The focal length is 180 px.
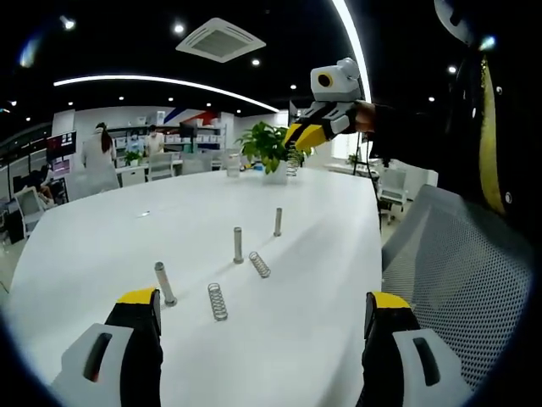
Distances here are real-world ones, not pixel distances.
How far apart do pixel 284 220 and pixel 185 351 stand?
0.375 m

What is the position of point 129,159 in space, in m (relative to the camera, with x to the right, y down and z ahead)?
(-2.590, -0.950, 2.514)

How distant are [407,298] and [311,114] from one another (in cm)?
31.9

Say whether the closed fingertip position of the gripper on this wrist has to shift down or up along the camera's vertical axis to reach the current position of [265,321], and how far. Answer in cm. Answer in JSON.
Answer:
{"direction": "down", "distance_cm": 6.2}

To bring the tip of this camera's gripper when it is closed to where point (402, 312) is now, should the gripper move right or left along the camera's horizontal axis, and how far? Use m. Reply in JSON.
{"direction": "right", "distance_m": 0.066}

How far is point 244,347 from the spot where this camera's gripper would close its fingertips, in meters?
0.080

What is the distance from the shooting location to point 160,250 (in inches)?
11.10

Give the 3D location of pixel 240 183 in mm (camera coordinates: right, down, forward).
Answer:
(-143, -143, 932)

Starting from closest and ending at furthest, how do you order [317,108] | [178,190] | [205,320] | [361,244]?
[205,320]
[317,108]
[361,244]
[178,190]

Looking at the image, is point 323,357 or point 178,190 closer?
point 323,357

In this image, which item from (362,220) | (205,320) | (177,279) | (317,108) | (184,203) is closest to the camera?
(205,320)

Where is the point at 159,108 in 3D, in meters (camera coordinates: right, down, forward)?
(-3.494, -3.281, 4.329)

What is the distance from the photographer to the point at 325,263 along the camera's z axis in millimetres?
282

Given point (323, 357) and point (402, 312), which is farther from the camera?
point (323, 357)

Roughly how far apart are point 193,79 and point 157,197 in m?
4.508

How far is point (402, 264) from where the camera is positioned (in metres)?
0.245

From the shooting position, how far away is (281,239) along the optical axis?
1.184 ft

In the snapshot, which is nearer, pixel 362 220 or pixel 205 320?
pixel 205 320

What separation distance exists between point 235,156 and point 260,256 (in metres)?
0.876

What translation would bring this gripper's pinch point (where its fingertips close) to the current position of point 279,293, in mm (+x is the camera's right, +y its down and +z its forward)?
(11, 48, 98)

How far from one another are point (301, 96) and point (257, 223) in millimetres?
5687

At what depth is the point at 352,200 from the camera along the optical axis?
27.99 inches

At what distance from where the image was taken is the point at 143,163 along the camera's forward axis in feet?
8.943

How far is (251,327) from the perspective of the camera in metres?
0.160

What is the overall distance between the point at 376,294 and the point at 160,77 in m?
4.087

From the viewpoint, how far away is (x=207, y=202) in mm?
580

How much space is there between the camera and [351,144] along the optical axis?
458.0cm
